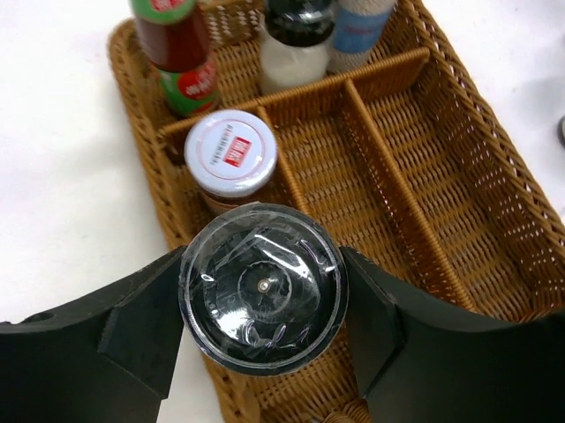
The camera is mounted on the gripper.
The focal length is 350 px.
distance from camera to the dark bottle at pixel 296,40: 26.1 centimetres
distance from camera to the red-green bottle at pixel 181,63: 25.4 centimetres
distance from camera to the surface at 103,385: 7.3 centimetres
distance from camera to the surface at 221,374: 23.2 centimetres
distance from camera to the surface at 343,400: 27.6 centimetres
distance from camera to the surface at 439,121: 34.1 centimetres
